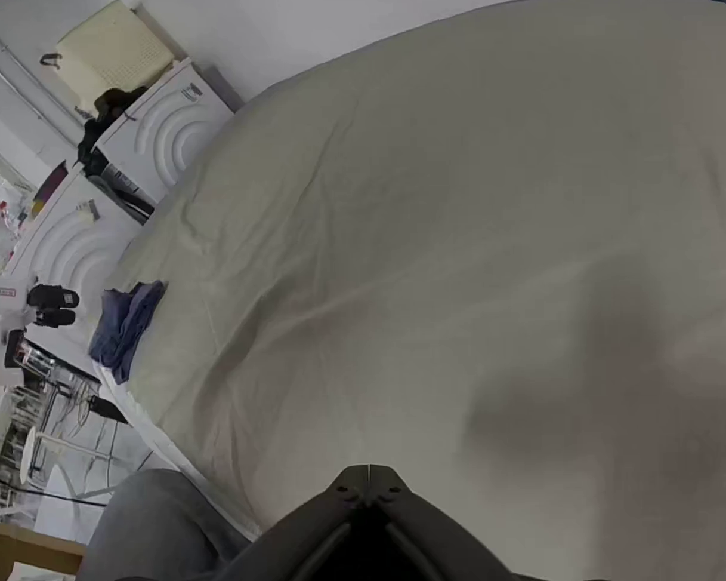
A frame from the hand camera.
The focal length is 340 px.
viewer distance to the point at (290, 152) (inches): 21.8
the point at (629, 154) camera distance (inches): 8.5
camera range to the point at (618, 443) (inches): 5.1
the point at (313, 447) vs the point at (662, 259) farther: point at (313, 447)
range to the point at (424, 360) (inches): 8.6
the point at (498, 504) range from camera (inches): 5.8
